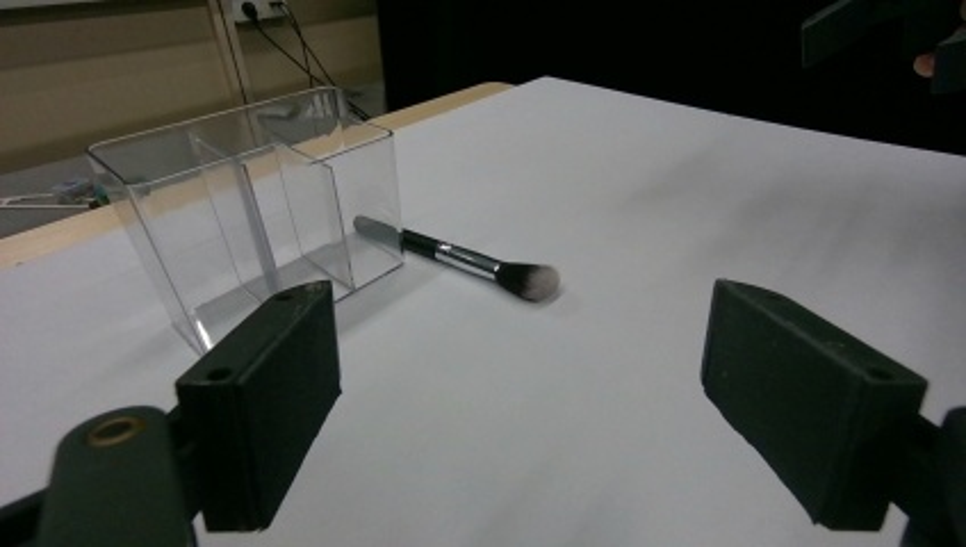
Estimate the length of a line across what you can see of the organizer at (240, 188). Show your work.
True span: about 12.7 cm
Edges: (138, 252), (393, 153)
Span in pixels = sqrt((393 - 138)^2 + (252 - 153)^2) = 274 px
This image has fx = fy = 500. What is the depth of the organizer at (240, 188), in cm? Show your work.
Depth = focal length * true span / span in pixels = 500 * 12.7 / 274 = 23.2 cm
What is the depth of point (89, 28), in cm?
127.1
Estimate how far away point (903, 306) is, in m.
0.293
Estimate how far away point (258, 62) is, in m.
1.576
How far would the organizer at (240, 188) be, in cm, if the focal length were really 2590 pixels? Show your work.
Depth = focal length * true span / span in pixels = 2590 * 12.7 / 274 = 120.0 cm
